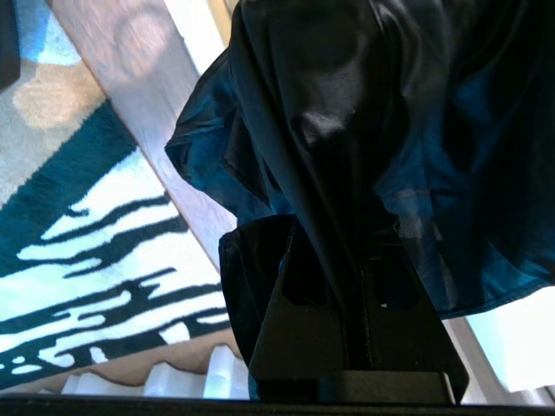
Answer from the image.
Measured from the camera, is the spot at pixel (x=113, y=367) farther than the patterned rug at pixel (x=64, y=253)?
Yes.
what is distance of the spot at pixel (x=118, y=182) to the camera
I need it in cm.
Roughly 71.1 cm from the viewpoint.
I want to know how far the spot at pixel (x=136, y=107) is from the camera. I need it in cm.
It's 63.8 cm away.
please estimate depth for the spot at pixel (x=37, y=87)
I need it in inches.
24.2 in or so.
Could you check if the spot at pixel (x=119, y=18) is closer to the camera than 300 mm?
No.
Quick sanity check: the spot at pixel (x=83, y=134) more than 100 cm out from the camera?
No.
